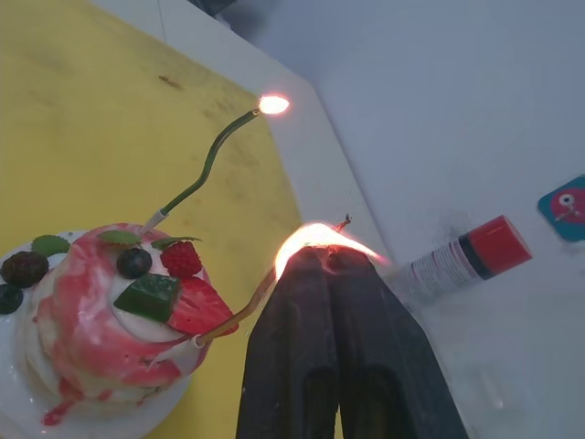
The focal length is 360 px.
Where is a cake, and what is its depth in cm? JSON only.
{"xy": [106, 347], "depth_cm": 14.4}
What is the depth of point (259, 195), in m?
0.41
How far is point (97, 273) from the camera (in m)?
0.15
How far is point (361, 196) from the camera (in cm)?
67.5
